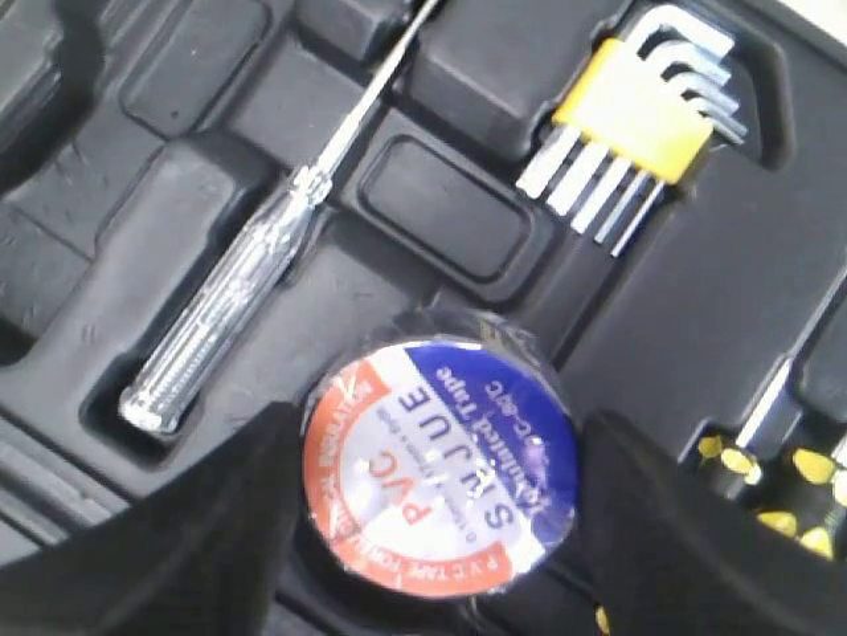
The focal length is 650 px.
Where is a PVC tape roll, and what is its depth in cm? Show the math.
Pixel: (440, 447)
Edge pixels: (398, 340), (480, 593)
Size in the image = √((480 - 398)² + (593 - 340)²) = 266 px
Real size ≈ 5.0 cm
Distance from the camera = focal length · real size / size in the image = 650 · 5.0 / 266 = 12.2 cm
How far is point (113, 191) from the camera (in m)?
0.168
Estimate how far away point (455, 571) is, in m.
0.119
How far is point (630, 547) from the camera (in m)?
0.072
